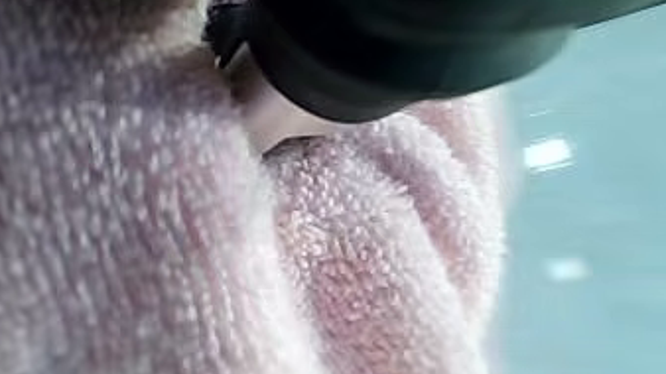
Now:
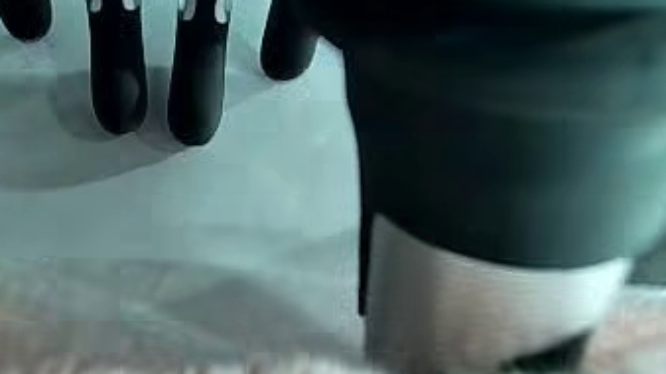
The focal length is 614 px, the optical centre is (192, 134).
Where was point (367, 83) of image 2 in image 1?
on the gripper
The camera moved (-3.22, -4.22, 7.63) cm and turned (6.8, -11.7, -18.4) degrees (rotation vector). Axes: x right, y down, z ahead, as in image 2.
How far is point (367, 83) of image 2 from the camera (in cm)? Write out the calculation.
Same point in image 1: it moves with the camera, so can't triangulate
Depth by eye ≈ 6.7 cm
